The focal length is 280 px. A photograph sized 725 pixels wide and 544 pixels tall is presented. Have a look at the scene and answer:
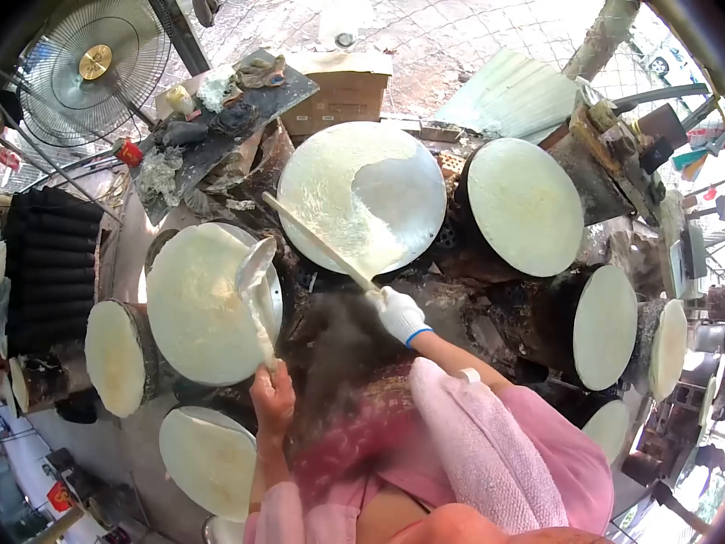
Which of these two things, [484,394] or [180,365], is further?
[180,365]

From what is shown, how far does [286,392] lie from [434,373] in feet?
0.696

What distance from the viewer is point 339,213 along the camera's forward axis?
0.605m

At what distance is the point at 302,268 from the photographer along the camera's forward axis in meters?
0.837

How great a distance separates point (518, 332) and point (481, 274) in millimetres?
302

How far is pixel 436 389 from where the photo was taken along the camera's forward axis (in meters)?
0.303

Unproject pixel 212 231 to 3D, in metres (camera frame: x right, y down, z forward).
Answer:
(-0.338, -0.096, 0.565)

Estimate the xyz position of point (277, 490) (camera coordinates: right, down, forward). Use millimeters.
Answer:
(-88, 225, 214)

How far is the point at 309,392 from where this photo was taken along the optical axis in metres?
1.272

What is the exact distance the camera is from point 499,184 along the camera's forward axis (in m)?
0.616

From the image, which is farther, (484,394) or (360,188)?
(360,188)

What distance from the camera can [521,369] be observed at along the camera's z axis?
997mm

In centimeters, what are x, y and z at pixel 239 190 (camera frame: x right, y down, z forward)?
(-36.5, -24.9, 75.1)

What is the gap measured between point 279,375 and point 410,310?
0.277 metres

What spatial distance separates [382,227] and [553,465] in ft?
1.762

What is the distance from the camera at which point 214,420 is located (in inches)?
21.62

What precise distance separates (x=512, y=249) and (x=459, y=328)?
860mm

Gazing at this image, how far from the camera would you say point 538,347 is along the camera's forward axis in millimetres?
815

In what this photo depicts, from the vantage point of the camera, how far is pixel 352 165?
0.617m

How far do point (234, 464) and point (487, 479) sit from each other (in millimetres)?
661
